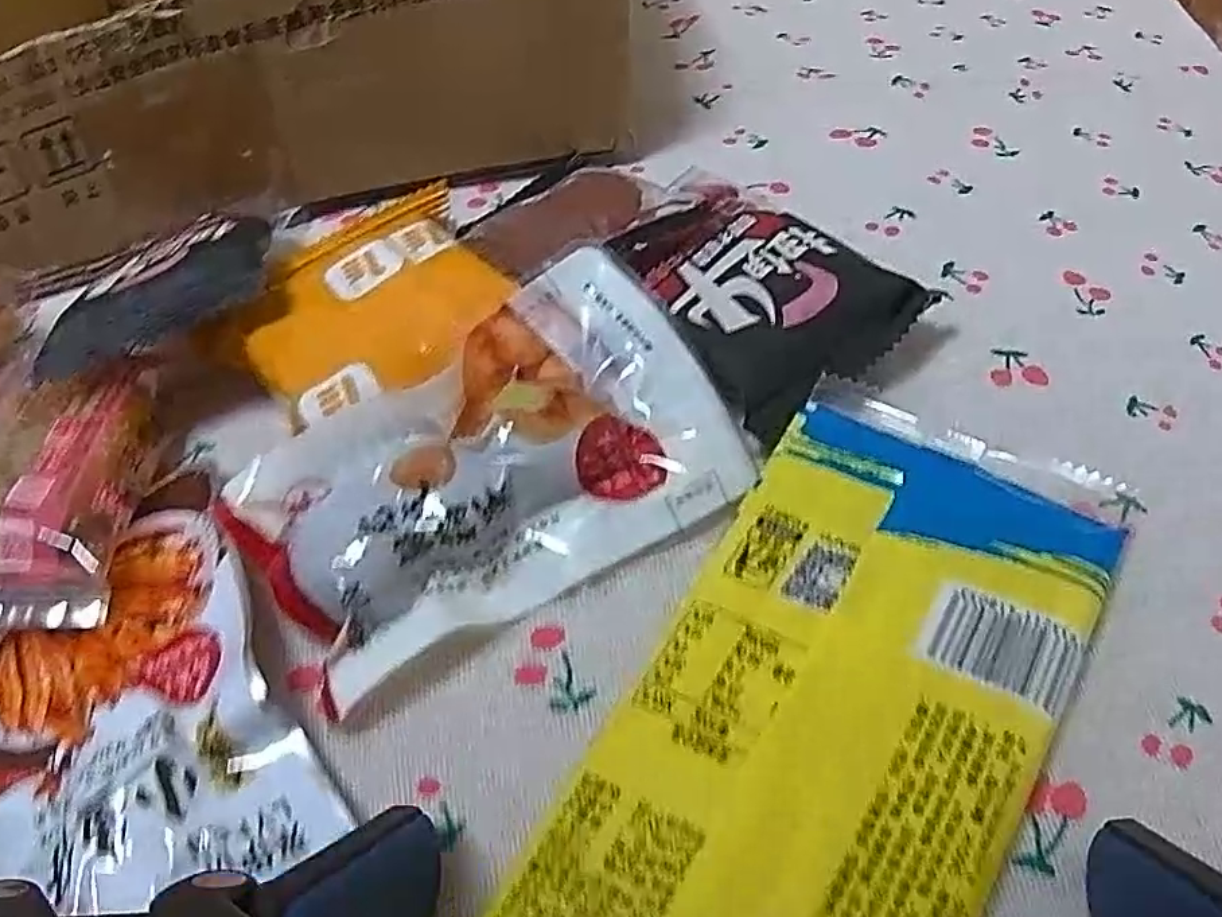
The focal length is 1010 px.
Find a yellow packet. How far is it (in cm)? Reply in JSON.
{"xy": [751, 892], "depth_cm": 14.2}
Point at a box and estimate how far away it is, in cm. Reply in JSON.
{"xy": [393, 4], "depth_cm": 20.6}
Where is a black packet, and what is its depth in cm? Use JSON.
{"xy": [774, 302], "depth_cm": 20.2}
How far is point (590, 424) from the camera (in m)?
0.180
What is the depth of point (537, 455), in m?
0.174
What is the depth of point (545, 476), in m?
0.175
